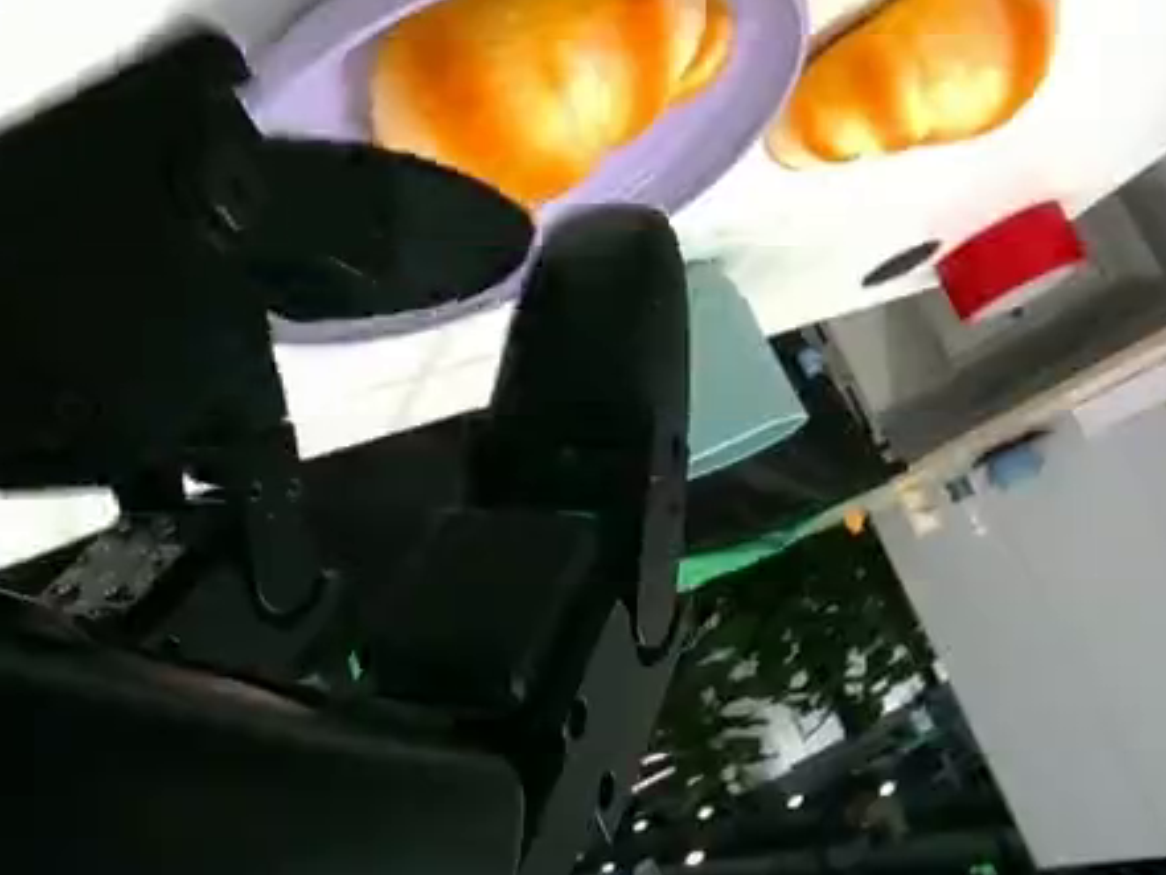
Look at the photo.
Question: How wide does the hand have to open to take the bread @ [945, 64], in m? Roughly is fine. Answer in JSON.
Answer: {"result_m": 0.05}

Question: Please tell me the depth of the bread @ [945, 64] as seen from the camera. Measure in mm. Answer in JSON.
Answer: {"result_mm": 350}

